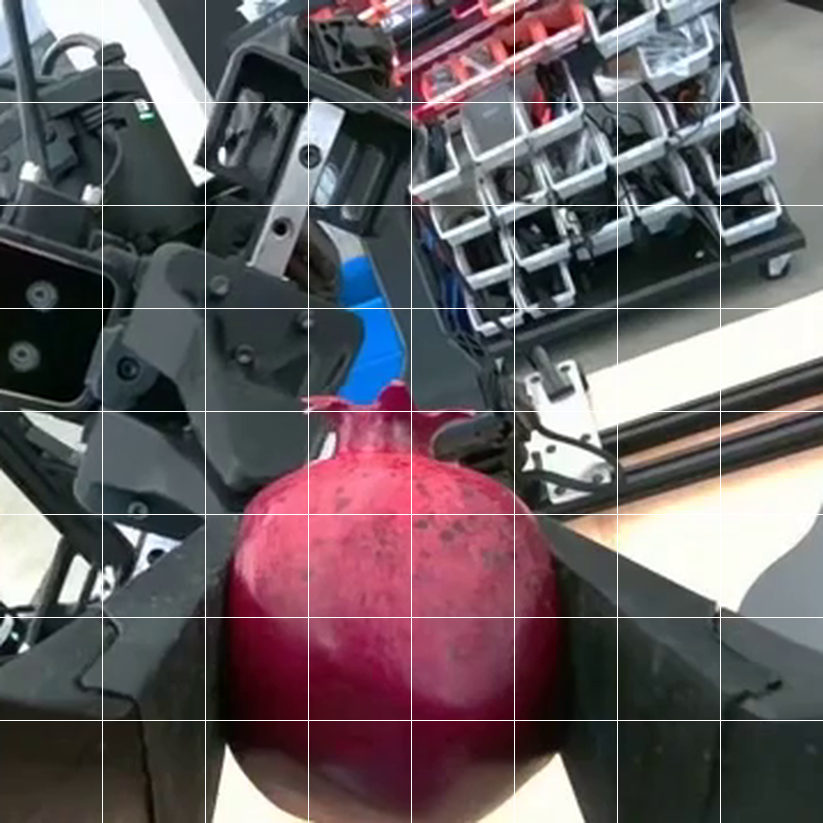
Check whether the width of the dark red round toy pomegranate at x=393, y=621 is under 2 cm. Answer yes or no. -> No
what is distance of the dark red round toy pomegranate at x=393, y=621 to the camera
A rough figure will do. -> Approximately 8 cm.
